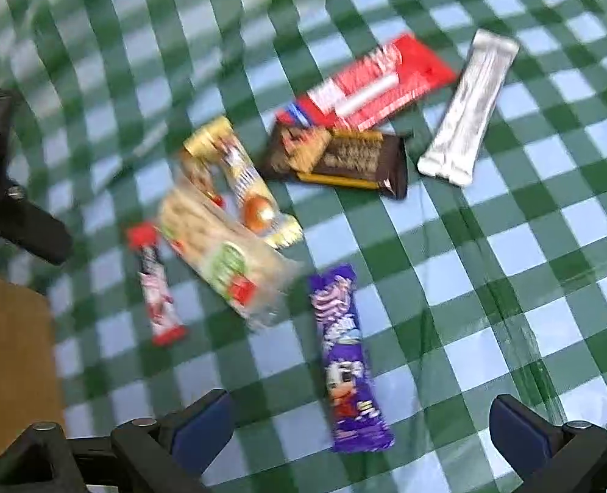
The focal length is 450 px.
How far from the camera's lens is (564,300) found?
26.0cm

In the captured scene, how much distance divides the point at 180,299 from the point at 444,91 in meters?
0.266

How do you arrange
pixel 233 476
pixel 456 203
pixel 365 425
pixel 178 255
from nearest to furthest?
pixel 365 425 → pixel 233 476 → pixel 456 203 → pixel 178 255

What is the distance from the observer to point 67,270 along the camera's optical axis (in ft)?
1.240

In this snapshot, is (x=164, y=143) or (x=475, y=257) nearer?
(x=475, y=257)

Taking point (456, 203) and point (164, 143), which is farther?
point (164, 143)

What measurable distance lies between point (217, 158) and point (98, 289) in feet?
0.487

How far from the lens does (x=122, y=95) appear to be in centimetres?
41.5

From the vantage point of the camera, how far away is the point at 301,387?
0.938 feet

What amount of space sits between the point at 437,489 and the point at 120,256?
0.300 meters

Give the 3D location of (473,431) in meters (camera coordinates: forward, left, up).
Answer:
(0.245, -0.101, -0.110)

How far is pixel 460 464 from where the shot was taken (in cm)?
23.9

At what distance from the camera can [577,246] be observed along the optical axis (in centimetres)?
27.1

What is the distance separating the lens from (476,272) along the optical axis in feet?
0.929

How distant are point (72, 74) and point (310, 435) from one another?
41.2cm

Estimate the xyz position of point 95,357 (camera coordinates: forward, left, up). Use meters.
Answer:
(0.336, 0.171, -0.085)

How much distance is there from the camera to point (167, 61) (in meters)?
0.408

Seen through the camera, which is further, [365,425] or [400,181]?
[400,181]

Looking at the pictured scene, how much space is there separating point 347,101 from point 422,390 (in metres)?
0.230

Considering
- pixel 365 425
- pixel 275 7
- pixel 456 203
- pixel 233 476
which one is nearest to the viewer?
pixel 365 425

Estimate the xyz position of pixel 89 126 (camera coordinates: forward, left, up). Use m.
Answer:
(0.419, 0.219, 0.124)

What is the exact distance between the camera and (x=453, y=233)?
0.980 feet

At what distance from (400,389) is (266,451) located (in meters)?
0.096
